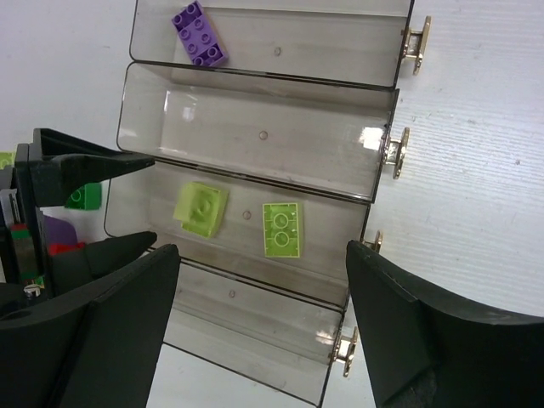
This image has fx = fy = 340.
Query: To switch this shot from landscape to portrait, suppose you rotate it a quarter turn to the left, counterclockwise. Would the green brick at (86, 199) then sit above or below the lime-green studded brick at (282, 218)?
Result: Below.
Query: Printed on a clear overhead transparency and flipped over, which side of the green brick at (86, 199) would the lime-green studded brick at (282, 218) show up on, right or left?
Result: Left.
